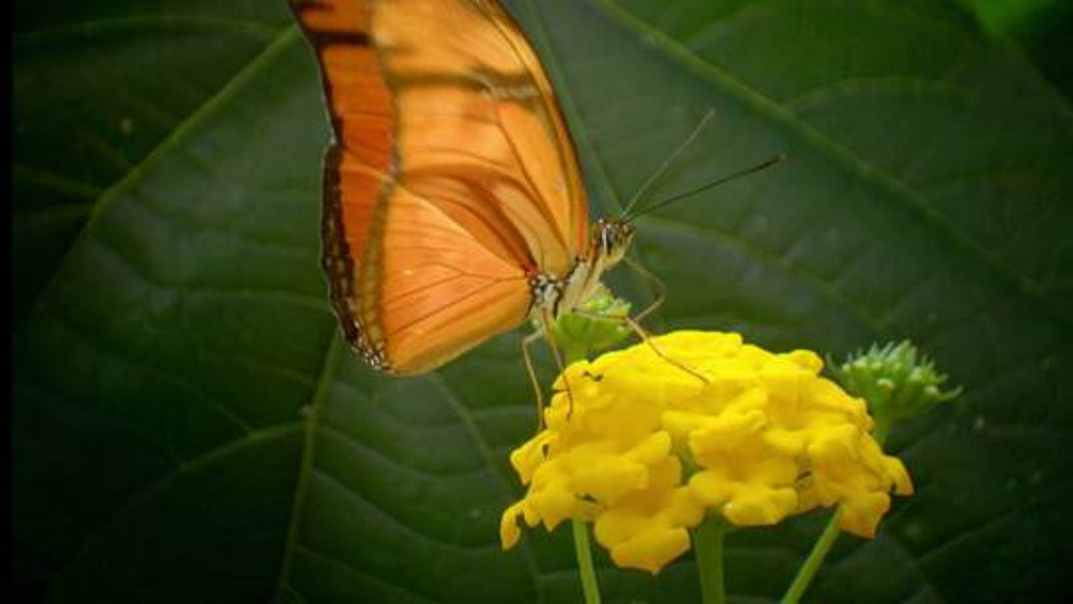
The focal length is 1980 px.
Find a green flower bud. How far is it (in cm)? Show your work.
Pixel: (893, 382)
Endpoints: (827, 364), (956, 396)
Apparent size = sqrt((956 - 827)^2 + (396 - 364)^2) = 133 px
Real size ≈ 1.2 cm
Depth = focal length * real size / apparent size = 1980 * 1.2 / 133 = 17.9 cm
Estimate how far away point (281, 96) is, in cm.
23.3
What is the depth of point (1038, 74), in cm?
23.2
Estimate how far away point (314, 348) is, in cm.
22.7
